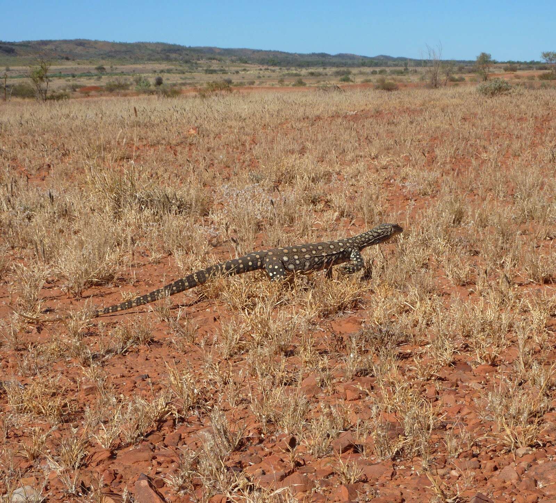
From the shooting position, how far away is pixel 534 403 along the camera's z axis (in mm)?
3148

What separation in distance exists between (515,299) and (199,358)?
3271 mm

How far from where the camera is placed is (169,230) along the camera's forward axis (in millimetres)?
7348

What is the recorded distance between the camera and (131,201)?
28.1ft

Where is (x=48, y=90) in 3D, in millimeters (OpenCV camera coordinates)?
(-20402, -14369, 42625)

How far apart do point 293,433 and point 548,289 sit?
12.4 feet

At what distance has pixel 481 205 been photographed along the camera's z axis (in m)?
8.72

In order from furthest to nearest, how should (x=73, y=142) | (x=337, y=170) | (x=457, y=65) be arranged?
(x=457, y=65) → (x=73, y=142) → (x=337, y=170)

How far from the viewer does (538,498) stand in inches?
98.0

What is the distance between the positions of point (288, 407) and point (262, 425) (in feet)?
0.71

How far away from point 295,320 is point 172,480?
80.2 inches

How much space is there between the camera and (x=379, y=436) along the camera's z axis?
2.98 metres

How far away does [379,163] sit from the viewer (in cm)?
1155

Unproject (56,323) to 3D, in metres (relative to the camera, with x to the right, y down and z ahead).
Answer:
(-2.31, 0.76, 5.01)

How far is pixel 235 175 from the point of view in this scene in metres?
11.2

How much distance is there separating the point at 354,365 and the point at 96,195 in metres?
6.76

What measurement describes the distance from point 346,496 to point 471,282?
12.8 feet

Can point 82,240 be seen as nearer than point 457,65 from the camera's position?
Yes

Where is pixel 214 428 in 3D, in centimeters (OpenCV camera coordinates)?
(-41, 114, 308)

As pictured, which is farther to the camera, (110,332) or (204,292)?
(204,292)

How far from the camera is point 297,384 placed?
3791 mm

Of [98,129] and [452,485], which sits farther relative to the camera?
[98,129]

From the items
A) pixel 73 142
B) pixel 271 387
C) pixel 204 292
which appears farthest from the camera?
pixel 73 142
